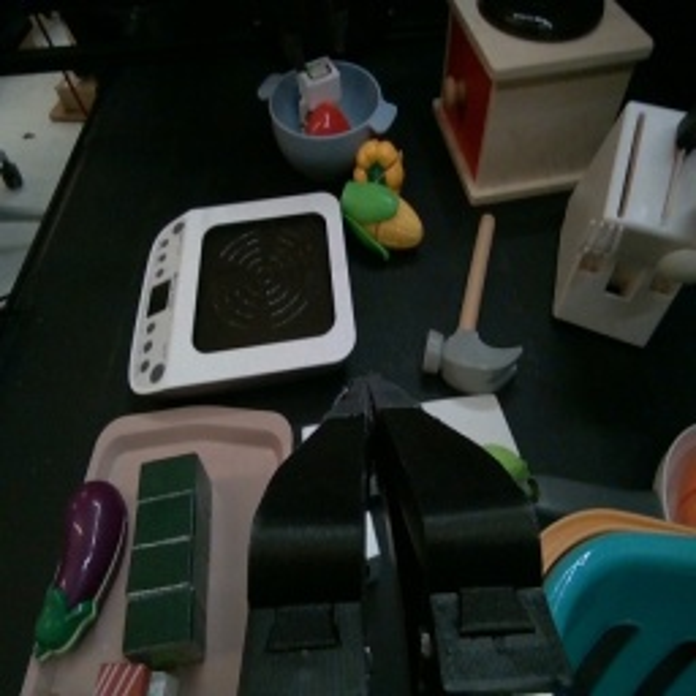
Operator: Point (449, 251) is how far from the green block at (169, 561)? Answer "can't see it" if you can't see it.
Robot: Around 31.8 cm, point to point.
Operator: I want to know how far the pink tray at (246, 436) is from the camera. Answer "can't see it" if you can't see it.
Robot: Somewhere near 31.9 cm.
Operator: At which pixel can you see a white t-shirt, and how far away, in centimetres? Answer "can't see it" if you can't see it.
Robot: can't see it
